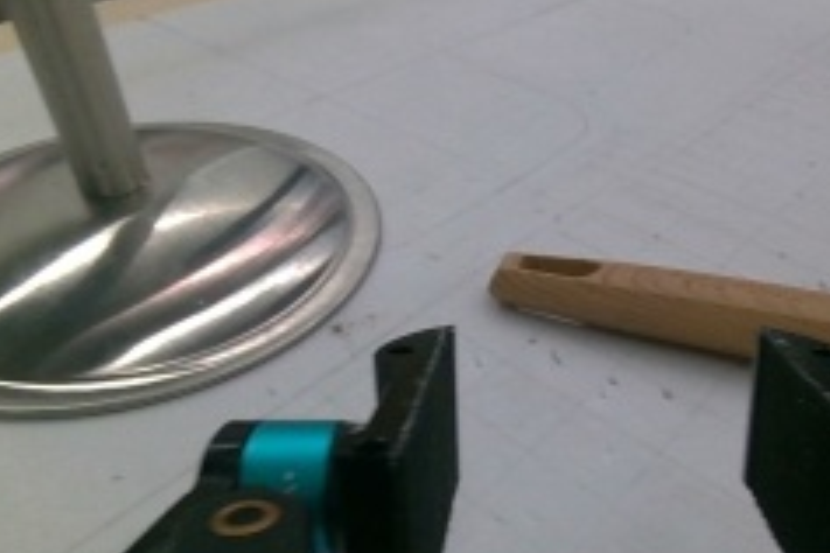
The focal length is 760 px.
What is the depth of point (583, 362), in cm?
19.7
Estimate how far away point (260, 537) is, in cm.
6.5
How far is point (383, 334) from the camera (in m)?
0.200
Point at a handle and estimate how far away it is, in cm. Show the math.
Pixel: (726, 306)
Endpoints: (721, 352), (733, 279)
Apparent size = √((733 - 721)² + (352 - 279)²) = 74 px
Real size ≈ 1.9 cm
Depth = focal length × real size / apparent size = 760 × 1.9 / 74 = 19.5 cm
